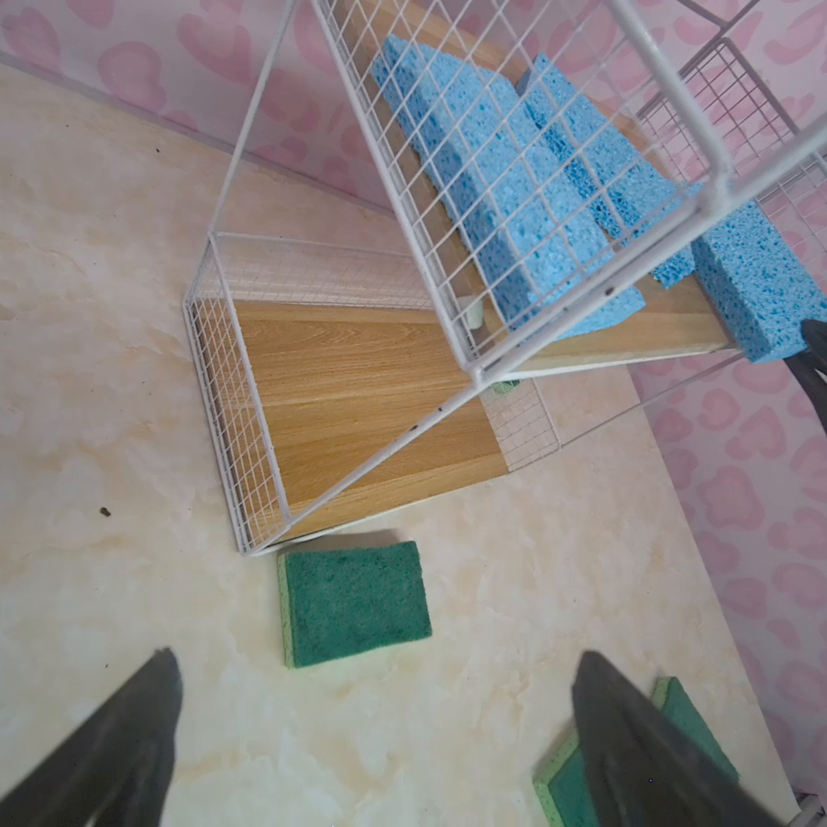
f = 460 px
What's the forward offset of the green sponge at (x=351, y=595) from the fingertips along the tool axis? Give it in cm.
18.0 centimeters
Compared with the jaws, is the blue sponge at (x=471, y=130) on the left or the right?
Right
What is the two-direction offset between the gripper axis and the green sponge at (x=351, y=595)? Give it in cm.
1.9 centimeters to the left and 17.5 centimeters down
